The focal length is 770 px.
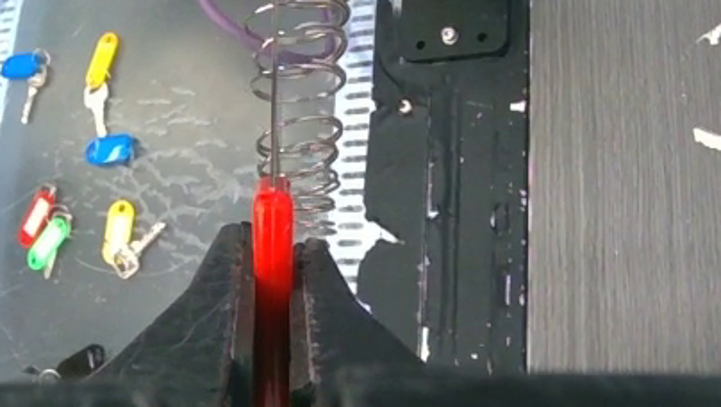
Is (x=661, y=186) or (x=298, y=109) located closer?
(x=661, y=186)

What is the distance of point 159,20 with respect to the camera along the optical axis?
0.600m

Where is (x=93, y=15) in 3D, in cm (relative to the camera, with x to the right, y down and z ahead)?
(-22.8, -16.1, 63.4)

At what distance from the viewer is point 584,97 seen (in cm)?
45.0

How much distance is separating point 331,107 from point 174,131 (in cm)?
13.2

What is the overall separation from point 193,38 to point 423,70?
0.640 ft

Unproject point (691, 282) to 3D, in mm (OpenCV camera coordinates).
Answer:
(167, 40, 411)

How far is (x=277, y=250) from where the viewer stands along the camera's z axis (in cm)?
11.5

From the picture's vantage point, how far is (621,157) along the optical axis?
17.14 inches

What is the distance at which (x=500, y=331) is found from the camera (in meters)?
0.446

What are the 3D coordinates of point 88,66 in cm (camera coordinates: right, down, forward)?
(-22.8, -11.4, 62.4)

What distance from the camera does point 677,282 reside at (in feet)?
1.356

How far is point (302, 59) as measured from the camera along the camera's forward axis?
532 millimetres

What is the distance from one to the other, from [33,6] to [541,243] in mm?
500

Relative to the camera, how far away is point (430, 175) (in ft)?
1.574

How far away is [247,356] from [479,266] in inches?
14.81

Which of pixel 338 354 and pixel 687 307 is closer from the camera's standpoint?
pixel 338 354

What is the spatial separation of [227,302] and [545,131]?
0.378m

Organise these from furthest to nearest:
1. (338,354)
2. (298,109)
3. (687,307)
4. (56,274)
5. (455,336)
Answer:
(56,274)
(298,109)
(455,336)
(687,307)
(338,354)

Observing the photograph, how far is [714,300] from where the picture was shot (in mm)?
405

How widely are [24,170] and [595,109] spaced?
1.502 feet

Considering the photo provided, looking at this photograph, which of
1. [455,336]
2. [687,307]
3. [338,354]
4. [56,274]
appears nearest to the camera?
[338,354]

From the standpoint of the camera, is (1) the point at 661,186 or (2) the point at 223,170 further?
(2) the point at 223,170
